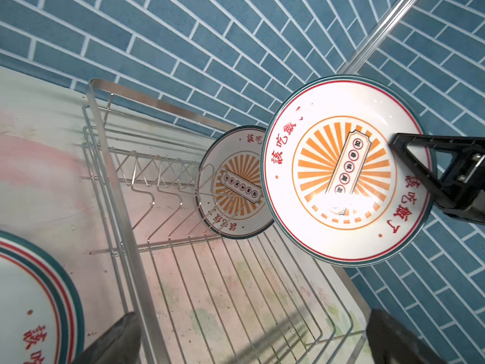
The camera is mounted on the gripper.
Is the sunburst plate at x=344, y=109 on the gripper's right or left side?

Right

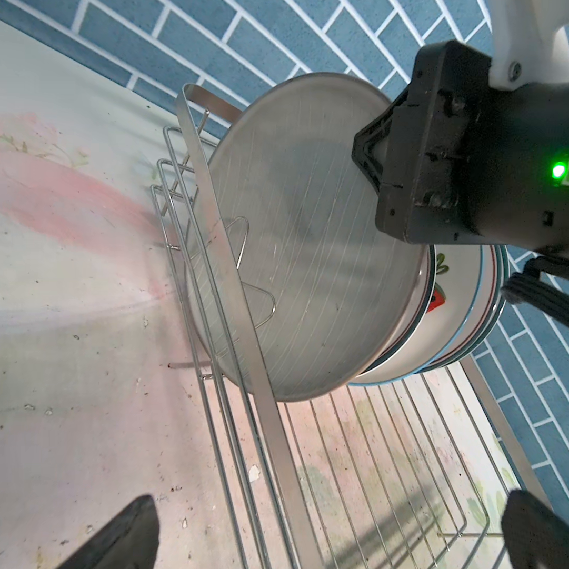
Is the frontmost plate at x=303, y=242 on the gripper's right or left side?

Left

